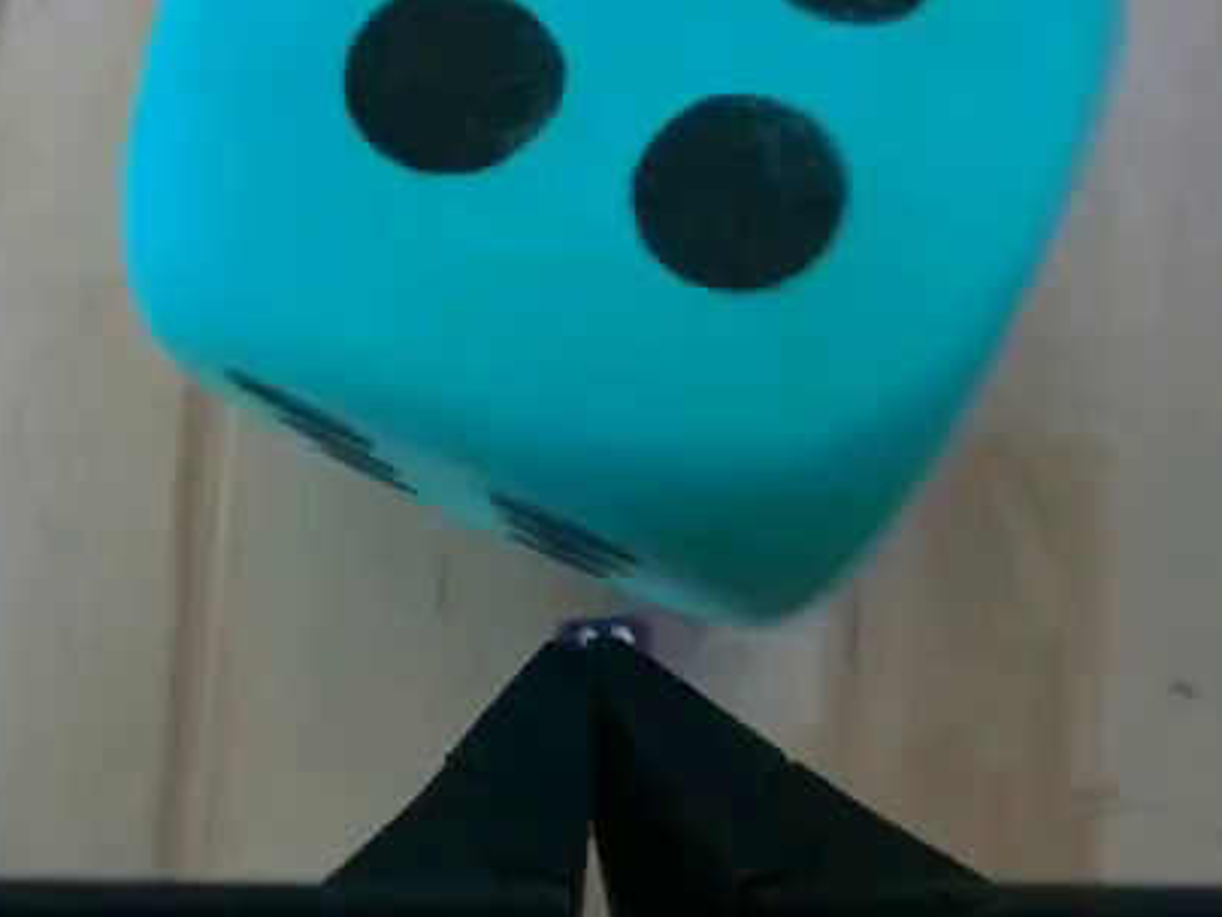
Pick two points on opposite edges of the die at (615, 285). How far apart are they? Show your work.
True size ≈ 7.8 cm
Edge pixels: (134, 285), (1026, 285)
Size in the image = 1026 - 134 = 892 px
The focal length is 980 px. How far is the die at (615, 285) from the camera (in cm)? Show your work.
Distance = focal length · true size / size in the image = 980 · 7.8 / 892 = 8.6 cm
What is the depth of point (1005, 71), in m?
0.082
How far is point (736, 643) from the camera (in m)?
0.155
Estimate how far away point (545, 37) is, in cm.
8.3
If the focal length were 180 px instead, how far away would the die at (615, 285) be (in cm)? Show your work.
Distance = focal length · true size / size in the image = 180 · 7.8 / 892 = 1.6 cm
